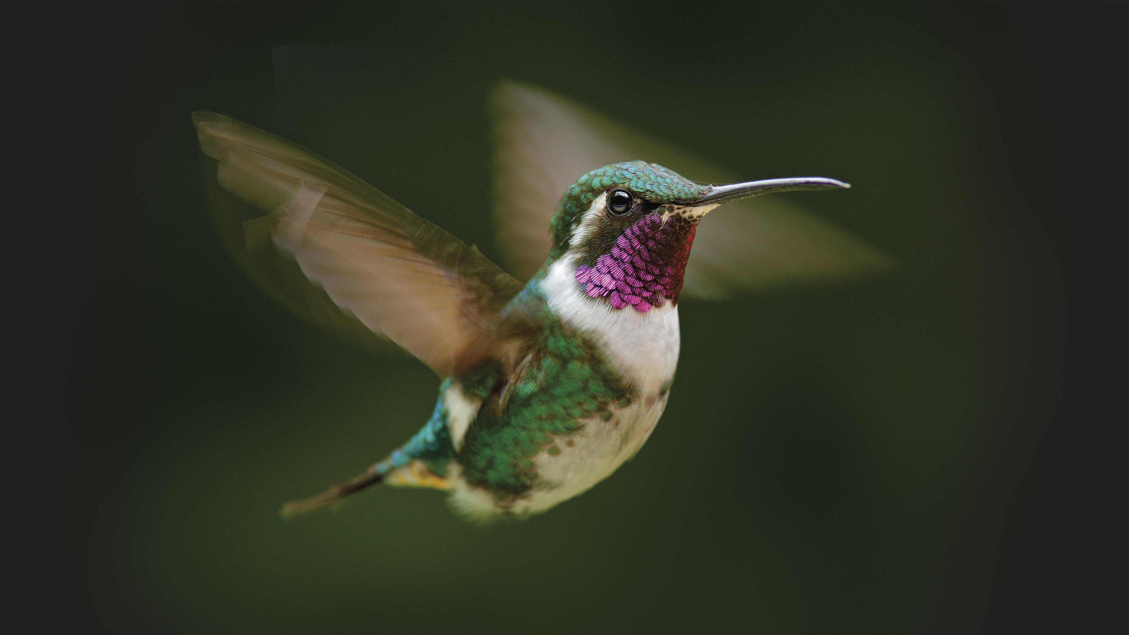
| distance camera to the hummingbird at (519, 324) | 5.3 in |
